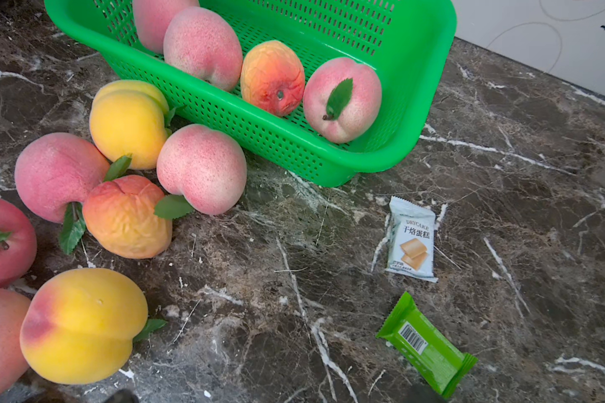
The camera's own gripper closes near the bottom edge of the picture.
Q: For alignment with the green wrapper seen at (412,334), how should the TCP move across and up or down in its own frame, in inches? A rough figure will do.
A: Aligning the claw with the green wrapper seen at (412,334) in the gripper's own frame takes 5 in right and 4 in down.
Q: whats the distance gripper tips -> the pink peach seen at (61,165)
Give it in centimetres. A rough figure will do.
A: Around 25 cm to the pink peach seen at (61,165).
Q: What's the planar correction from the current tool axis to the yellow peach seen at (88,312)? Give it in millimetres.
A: Aligning the claw with the yellow peach seen at (88,312) in the gripper's own frame takes 130 mm left and 42 mm down.
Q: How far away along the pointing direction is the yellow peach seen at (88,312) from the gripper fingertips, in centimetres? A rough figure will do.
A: That'd be 9 cm.
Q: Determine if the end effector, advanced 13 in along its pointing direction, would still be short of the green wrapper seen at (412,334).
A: No.
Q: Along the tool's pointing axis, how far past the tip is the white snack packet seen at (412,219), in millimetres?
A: Estimated 224 mm.
